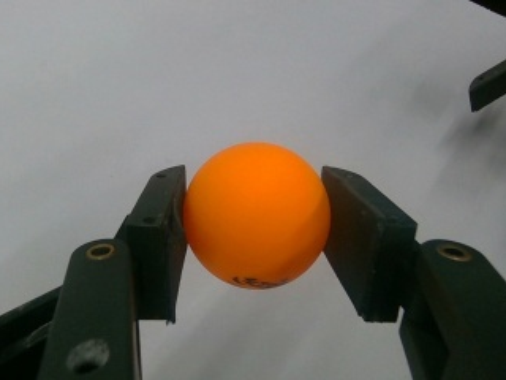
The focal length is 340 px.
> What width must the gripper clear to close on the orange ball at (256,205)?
Something like 1.5 inches.
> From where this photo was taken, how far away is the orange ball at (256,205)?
I'd estimate 3.2 inches.
